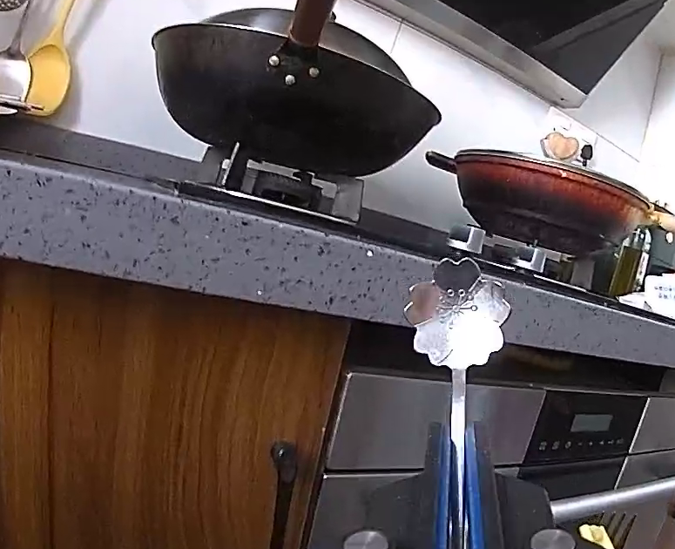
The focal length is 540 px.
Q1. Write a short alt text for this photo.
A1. A gripper holds a shiny metal utensil in front of a kitchen counter with two pans on the stove.

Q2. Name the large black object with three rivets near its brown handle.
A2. It is a wok.

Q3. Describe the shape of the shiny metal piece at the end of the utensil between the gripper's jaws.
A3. It is shaped like a flower with heart-like petals.

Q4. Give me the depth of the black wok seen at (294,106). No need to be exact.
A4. approx. 49 cm

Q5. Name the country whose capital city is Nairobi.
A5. Nairobi is the capital of Kenya.

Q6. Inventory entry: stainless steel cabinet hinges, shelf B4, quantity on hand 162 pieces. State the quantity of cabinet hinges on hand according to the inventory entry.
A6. There are 162 pieces on hand.

